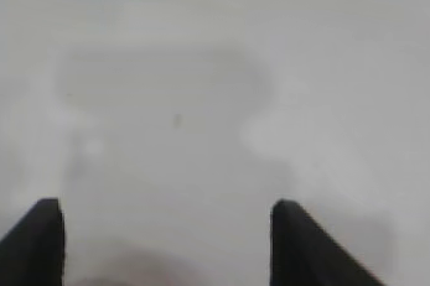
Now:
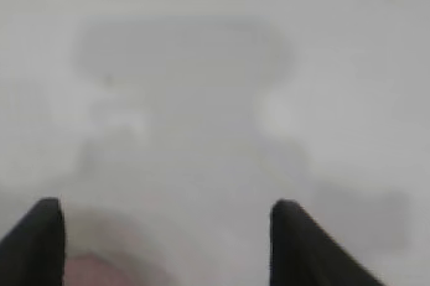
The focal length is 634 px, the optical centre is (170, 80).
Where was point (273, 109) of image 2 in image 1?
[345, 164]
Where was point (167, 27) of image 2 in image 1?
[244, 75]
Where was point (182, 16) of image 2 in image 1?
[260, 65]
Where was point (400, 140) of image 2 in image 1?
out of view
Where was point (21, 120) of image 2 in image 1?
[90, 158]
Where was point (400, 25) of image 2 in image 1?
out of view
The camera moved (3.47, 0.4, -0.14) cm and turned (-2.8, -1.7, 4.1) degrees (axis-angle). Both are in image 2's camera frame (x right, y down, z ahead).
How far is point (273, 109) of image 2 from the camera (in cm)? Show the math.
Match in image 1: (345, 164)
Lens distortion: small
With the camera's turn undone = (345, 164) rotated by (2.8, 1.7, -4.1) degrees = (369, 120)
Shift in x = 369 - 273 = 96 px
Pixels from centre = 369 - 170 = 199 px
Depth = (focal length × move right - pixels from centre × move ahead) / shift = (634 × 3.47 - 199 × (-0.14)) / 96 = (2199.98 - (-27.86)) / 96 = 2227.84 / 96 = 23.2 cm
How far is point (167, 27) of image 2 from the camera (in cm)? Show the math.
Match in image 1: (244, 75)
Lens distortion: small
With the camera's turn undone = (244, 75) rotated by (2.8, 1.7, -4.1) degrees = (262, 38)
Shift in x = 262 - 167 = 95 px
Pixels from centre = 262 - 170 = 92 px
Depth = (focal length × move right - pixels from centre × move ahead) / shift = (634 × 3.47 - 92 × (-0.14)) / 95 = (2199.98 - (-12.88)) / 95 = 2212.86 / 95 = 23.3 cm
